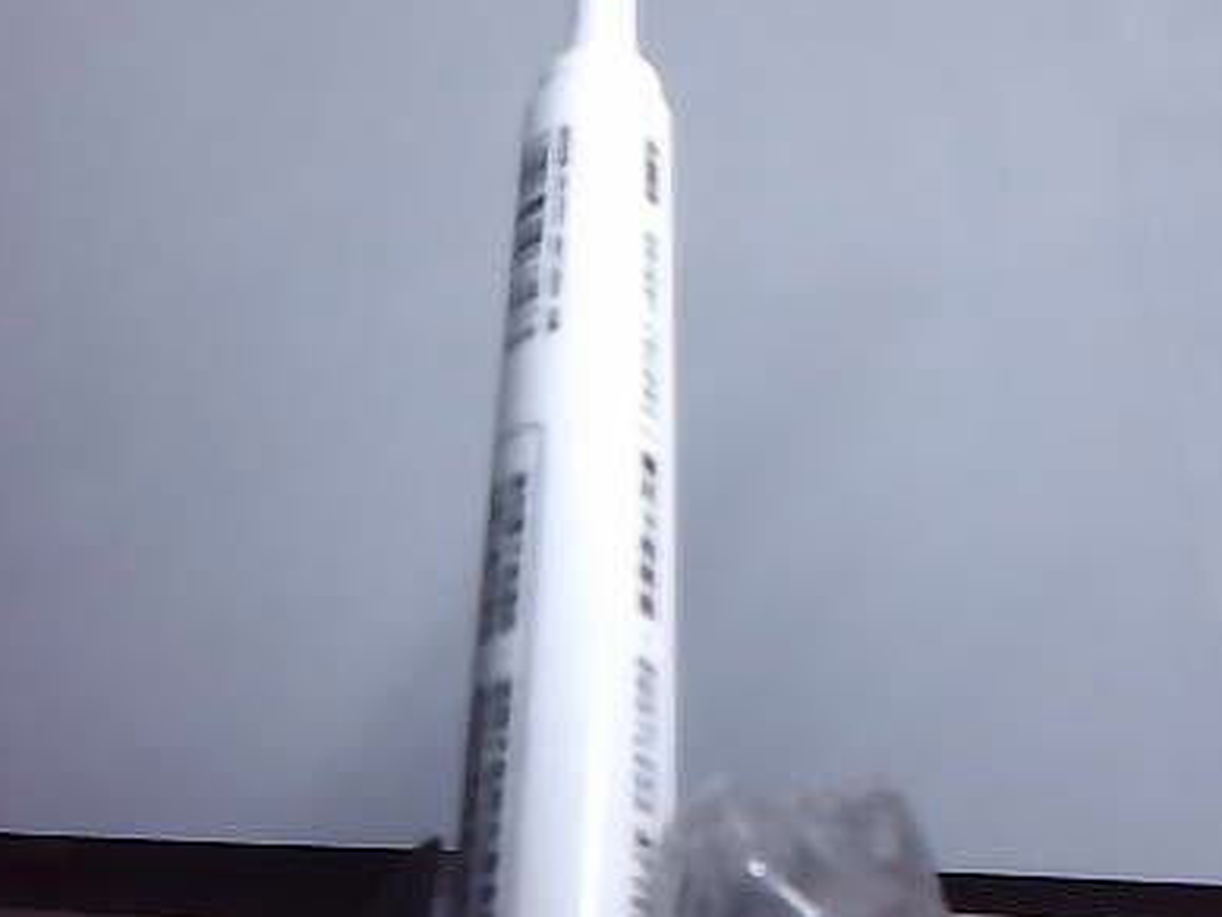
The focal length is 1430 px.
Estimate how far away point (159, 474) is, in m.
0.52
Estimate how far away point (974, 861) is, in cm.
48.2
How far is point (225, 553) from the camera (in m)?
0.53
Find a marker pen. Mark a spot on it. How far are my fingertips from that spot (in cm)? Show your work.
Where the fingertips would meet: at (573, 871), depth ≈ 9.6 cm
Marker pen: at (568, 805), depth ≈ 9.3 cm
Ahead = object depth - fingertip depth = 9.3 - 9.6 = -0.3 cm
Right of the fingertips ≈ 0.0 cm
Down from the fingertips ≈ -0.5 cm
Straight-line distance = √(ahead² + right² + down²) = √((-0.3)² + 0.0² + (-0.5)²) = 0.6 cm
